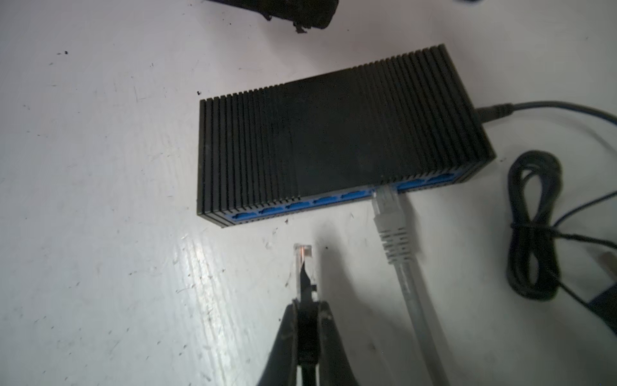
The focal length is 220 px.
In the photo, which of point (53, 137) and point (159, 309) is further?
point (53, 137)

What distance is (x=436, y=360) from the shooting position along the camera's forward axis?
95 millimetres

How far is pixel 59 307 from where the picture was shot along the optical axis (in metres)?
0.127

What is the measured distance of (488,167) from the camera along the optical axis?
12.0 centimetres

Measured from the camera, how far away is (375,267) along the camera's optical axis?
112 millimetres

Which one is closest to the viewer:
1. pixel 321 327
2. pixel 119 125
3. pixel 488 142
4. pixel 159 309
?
pixel 321 327

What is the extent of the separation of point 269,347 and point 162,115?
0.164 meters

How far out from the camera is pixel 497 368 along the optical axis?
0.307 feet

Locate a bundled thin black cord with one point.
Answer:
(534, 217)

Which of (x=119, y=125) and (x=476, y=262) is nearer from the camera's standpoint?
(x=476, y=262)

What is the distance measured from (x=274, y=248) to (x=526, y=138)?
0.154 metres

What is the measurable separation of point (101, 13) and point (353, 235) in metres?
0.309

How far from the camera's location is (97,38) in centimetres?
20.2

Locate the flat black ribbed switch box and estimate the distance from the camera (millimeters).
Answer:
(333, 134), 110 millimeters

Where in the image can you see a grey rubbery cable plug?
(389, 214)

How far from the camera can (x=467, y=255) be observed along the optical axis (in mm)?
108

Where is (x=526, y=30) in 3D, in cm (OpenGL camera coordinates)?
(14.7, 10.0, -14.5)

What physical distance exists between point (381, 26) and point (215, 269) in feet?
0.636

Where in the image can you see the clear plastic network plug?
[302,258]

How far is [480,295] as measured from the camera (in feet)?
0.336

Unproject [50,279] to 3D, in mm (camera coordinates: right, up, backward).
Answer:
(-158, -52, -133)
